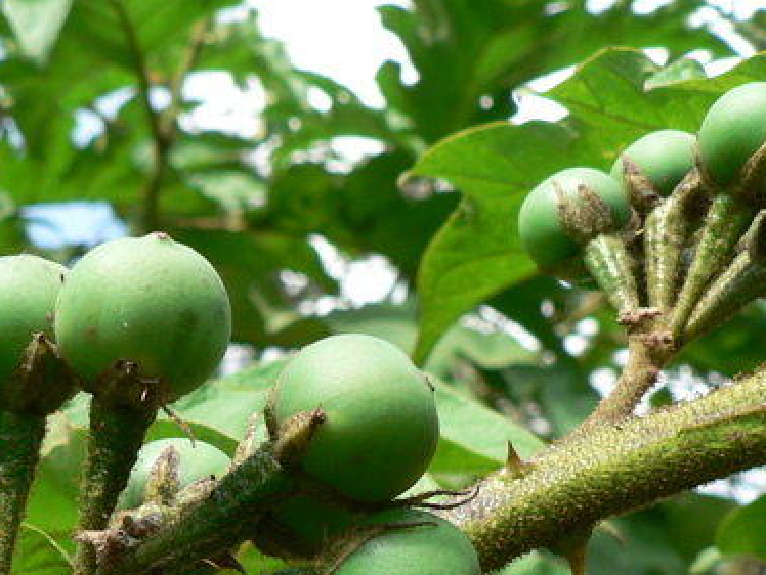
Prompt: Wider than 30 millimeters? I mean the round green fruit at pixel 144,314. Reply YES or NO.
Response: NO

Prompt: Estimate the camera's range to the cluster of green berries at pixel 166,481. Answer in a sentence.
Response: Seen from the camera, the cluster of green berries at pixel 166,481 lies at a depth of 169 millimeters.

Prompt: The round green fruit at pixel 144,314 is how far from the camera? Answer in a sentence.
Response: Seen from the camera, the round green fruit at pixel 144,314 lies at a depth of 156 millimeters.

